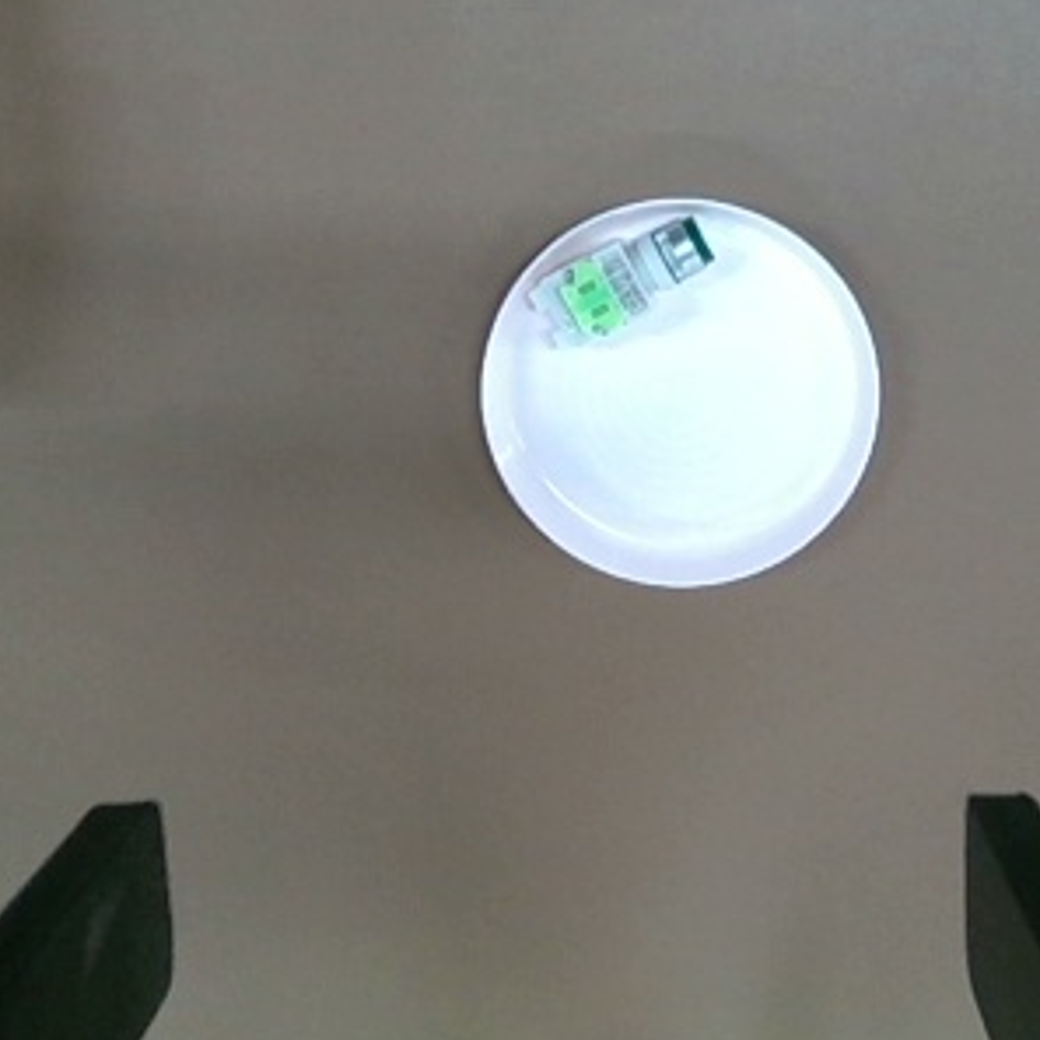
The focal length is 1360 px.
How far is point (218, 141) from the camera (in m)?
0.636
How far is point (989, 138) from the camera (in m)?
0.620
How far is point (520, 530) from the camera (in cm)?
66.4
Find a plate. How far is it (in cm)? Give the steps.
Position in the image: (684, 449)
Opposite edges: (481, 393), (877, 393)
Span in pixels = 877 − 481 = 396 px
Actual span ≈ 18.4 cm
Depth = focal length × actual span ÷ span in pixels = 1360 × 18.4 ÷ 396 = 63.2 cm
